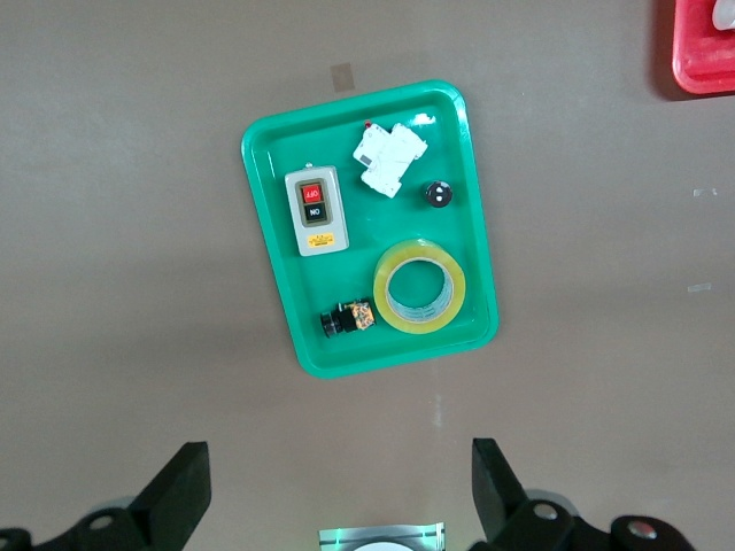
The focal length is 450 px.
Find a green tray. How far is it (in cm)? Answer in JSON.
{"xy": [319, 134], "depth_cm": 53.4}
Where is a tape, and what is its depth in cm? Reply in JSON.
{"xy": [427, 318], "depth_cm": 55.2}
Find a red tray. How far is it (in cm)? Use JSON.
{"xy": [703, 63], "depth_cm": 51.8}
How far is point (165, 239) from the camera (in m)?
0.56
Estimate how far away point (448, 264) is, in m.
0.53
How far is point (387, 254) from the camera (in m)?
0.55
